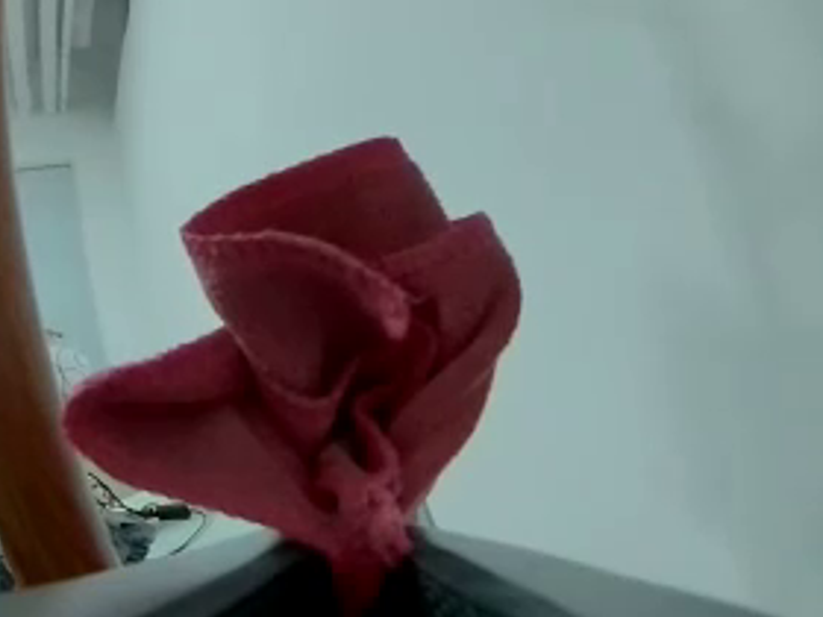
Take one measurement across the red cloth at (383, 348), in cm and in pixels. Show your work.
Real size ≈ 9.0 cm
Edge pixels: (242, 515), (490, 224)
Size in pixels = √((490 − 242)² + (515 − 224)²) = 382 px
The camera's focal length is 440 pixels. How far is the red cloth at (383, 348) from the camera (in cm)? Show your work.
Distance from the camera = focal length × real size / size in pixels = 440 × 9.0 / 382 = 10.4 cm
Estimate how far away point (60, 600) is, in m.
0.06
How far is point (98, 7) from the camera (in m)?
1.90
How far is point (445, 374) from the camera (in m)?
0.10
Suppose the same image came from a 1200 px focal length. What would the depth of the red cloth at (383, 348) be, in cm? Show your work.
Distance from the camera = focal length × real size / size in pixels = 1200 × 9.0 / 382 = 28.3 cm
